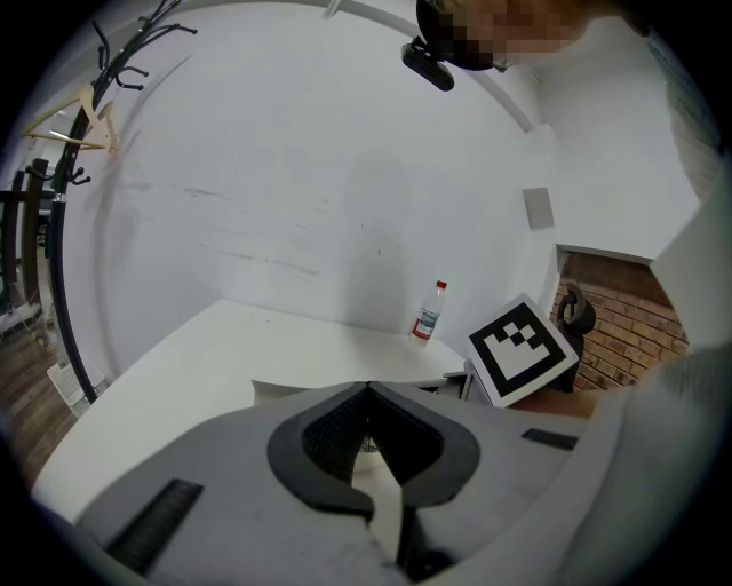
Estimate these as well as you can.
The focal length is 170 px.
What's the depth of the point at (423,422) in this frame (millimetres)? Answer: 61
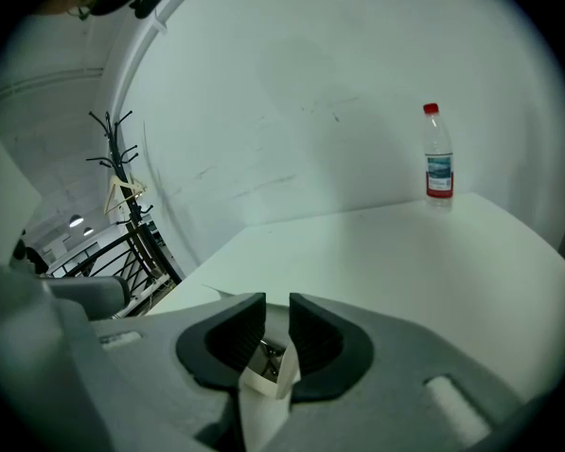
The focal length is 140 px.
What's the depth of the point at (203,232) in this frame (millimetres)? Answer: 791
